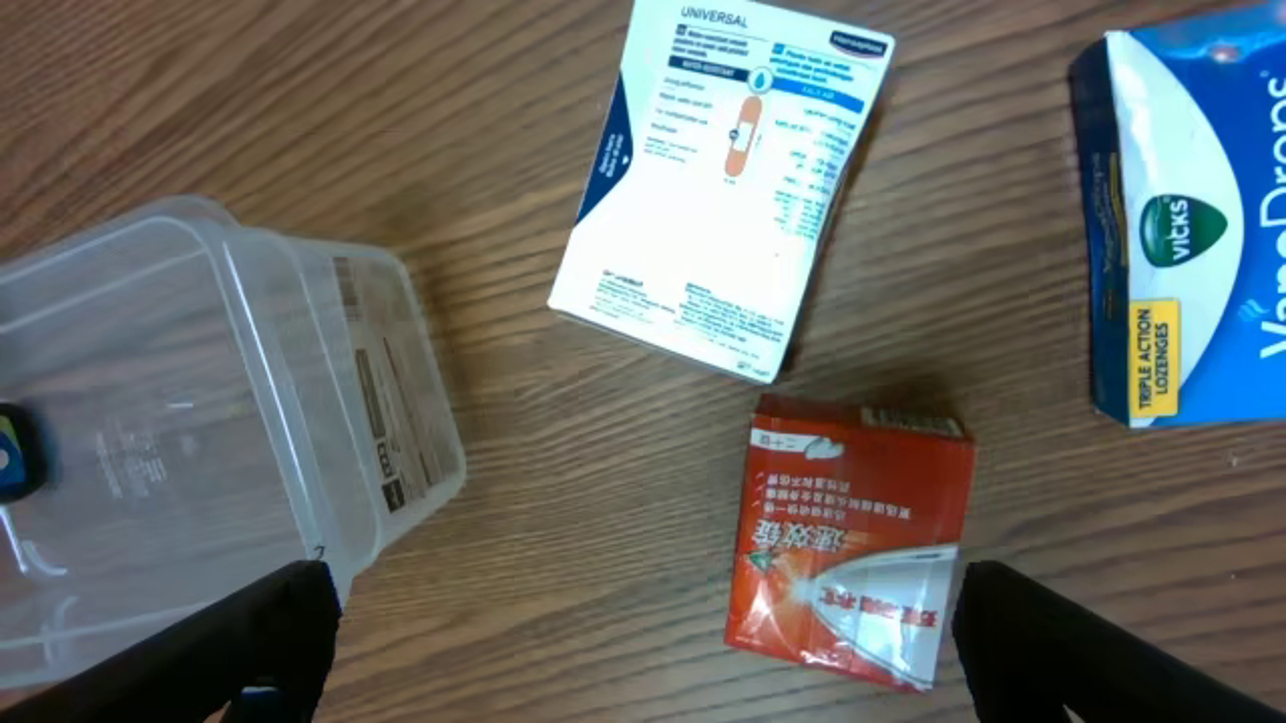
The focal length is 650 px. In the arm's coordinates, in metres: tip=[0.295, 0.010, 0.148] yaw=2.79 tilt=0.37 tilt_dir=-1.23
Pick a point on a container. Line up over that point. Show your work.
Container: pixel (222, 368)
Going straight down, the gripper lands at: (740, 391)
Gap right in the image ≈ -0.249 m
Gap up in the image ≈ -0.003 m
Image right, in the arm's axes = (cos(yaw), sin(yaw)) = (cos(2.79), sin(2.79)) = (-0.939, 0.344)
Image up, in the arm's axes = (-sin(yaw), cos(yaw)) = (-0.344, -0.939)
Move = gap right × image right + gap up × image up = -0.249 × (-0.939, 0.344) + (-0.003) × (-0.344, -0.939) = (0.235, -0.083) m
Goal = tip + move = (0.295, 0.010) + (0.235, -0.083) = (0.530, -0.073) m
Distance to move = √(0.235² + (-0.083)²) = 0.249 m
Lined up to begin with (within 0.02 m)? 0.249 ≥ 0.02, so no
